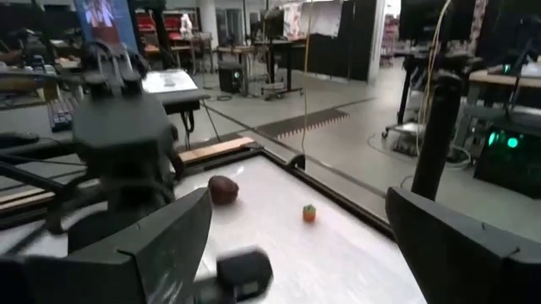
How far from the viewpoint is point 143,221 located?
0.076 m

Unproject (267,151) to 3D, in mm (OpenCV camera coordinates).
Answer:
(-15, -7, 937)

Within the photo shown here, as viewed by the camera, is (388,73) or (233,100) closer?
(233,100)

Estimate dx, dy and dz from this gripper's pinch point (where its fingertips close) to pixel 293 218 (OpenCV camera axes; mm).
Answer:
(39, 129, 515)

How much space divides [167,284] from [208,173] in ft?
2.568

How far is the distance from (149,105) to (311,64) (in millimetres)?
6467

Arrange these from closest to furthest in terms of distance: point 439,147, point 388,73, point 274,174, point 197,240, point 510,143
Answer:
point 197,240, point 274,174, point 439,147, point 510,143, point 388,73

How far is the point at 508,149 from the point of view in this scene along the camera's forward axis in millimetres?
2177

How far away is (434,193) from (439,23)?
1.803 metres

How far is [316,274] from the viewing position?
0.480 metres

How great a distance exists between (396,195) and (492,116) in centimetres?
296.5

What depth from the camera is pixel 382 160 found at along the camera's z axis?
2765 millimetres

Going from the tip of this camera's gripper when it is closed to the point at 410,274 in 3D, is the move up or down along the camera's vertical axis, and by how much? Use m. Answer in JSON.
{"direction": "down", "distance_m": 0.192}

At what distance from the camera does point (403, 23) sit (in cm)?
303.9

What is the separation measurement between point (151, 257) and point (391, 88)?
5.822 meters

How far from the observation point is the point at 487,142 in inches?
89.76

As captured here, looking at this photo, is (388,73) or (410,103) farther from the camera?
(388,73)

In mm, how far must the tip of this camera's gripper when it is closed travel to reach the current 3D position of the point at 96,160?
156

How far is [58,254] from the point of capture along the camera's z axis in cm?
54.5

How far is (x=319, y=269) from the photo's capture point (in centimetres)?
48.8

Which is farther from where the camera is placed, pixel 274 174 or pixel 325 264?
pixel 274 174

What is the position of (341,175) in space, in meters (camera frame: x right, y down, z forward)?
(0.628, 0.198, 2.500)

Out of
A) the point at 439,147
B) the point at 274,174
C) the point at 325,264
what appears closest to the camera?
the point at 325,264

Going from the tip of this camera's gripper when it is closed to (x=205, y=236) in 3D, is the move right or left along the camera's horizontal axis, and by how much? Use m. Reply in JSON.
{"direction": "left", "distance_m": 0.035}

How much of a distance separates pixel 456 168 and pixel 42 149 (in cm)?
301.7

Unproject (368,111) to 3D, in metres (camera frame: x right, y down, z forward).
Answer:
(1.494, -0.661, 4.266)

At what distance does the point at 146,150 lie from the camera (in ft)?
0.649
